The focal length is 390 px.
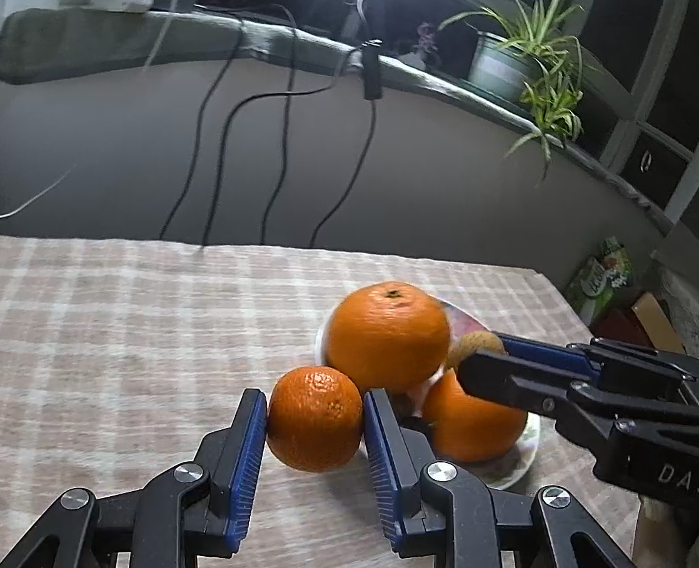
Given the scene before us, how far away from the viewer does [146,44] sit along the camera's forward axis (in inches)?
11.98

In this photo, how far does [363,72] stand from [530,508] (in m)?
0.45

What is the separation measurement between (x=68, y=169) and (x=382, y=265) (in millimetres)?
390

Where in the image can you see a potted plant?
(529,54)

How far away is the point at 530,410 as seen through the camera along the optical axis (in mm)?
127

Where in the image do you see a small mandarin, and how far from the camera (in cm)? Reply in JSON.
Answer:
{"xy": [315, 418], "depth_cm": 10.9}

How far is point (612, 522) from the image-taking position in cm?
22.6

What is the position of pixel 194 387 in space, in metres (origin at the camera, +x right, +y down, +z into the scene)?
(-0.096, 0.065, 0.221)

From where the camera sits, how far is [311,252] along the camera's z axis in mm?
386

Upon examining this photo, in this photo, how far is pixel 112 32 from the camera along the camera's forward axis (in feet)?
0.93

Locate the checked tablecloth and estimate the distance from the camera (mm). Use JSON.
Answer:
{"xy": [42, 354], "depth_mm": 187}

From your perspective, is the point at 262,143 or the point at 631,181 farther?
the point at 631,181

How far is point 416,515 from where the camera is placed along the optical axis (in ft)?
0.23

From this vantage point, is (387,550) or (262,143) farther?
(262,143)

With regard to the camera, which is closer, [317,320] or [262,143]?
[317,320]

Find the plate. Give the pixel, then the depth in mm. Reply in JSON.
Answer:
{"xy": [516, 467], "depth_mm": 217}

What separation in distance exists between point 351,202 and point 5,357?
452 mm

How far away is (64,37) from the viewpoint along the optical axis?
0.854 feet

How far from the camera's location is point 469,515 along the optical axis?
65 millimetres

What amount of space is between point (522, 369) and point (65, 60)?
478 millimetres

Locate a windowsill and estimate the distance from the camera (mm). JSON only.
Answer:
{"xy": [197, 42], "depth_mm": 325}

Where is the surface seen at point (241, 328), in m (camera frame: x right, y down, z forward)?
(-0.079, 0.033, 0.272)
